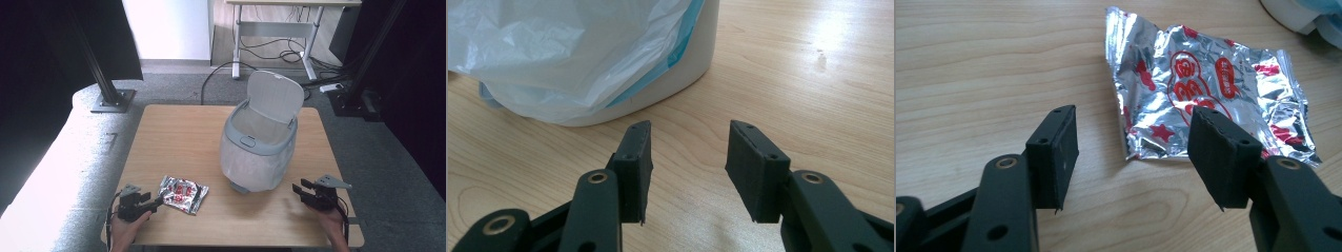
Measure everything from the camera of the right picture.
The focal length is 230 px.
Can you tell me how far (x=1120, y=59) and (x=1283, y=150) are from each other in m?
0.126

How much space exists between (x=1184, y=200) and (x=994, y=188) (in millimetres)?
99

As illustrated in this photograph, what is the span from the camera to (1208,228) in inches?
4.80

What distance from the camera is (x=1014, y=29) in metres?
0.149

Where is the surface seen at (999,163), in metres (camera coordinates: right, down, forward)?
(-0.037, 0.012, 0.070)

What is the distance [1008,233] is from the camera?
0.047 m

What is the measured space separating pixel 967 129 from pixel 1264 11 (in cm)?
31.7

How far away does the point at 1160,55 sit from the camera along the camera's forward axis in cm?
15.8

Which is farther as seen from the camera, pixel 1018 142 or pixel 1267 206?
pixel 1018 142

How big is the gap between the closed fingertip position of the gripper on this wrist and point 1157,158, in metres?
0.036

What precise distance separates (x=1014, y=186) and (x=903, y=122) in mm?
88

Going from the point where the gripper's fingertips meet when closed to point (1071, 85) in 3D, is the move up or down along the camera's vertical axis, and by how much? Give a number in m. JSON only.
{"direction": "up", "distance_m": 0.020}

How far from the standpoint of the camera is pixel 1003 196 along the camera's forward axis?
5.8 centimetres

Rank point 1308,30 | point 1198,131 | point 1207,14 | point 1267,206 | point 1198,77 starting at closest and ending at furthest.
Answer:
1. point 1267,206
2. point 1198,131
3. point 1198,77
4. point 1207,14
5. point 1308,30

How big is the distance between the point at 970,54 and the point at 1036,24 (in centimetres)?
4.7

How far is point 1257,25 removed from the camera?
0.791ft

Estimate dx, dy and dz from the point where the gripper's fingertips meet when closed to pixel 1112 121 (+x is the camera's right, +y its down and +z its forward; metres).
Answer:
(-0.009, 0.002, 0.030)

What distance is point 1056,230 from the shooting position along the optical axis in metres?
0.104

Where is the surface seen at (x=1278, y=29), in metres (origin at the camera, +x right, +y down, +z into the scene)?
(0.176, -0.107, 0.250)

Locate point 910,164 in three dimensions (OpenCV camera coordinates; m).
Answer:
(-0.092, 0.017, 0.100)

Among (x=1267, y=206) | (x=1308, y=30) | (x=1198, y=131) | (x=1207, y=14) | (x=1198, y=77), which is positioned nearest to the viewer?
(x=1267, y=206)

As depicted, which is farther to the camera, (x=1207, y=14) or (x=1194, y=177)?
(x=1207, y=14)

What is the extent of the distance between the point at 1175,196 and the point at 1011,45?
0.440ft

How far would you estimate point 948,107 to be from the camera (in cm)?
11.5

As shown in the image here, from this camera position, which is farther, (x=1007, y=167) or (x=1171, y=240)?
(x=1171, y=240)

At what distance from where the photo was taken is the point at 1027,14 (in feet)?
0.517

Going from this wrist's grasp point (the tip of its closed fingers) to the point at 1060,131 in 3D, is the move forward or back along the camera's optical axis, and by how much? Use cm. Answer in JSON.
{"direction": "back", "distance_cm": 2.6}
